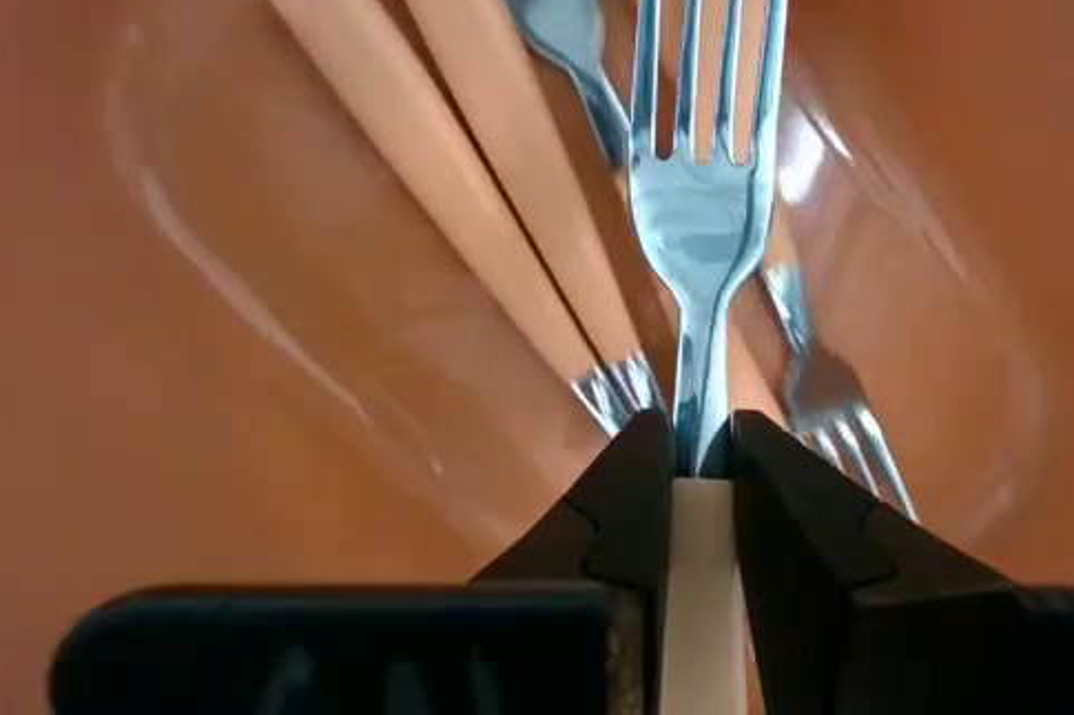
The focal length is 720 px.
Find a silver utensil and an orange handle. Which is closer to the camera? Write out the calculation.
Silver utensil: pixel (703, 204), depth ≈ 11.1 cm
Orange handle: pixel (324, 3), depth ≈ 15.4 cm
Compare the depths: 11.1 < 15.4
Answer: silver utensil
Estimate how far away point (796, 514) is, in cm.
7.3
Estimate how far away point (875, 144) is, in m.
0.183
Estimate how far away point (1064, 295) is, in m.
0.178
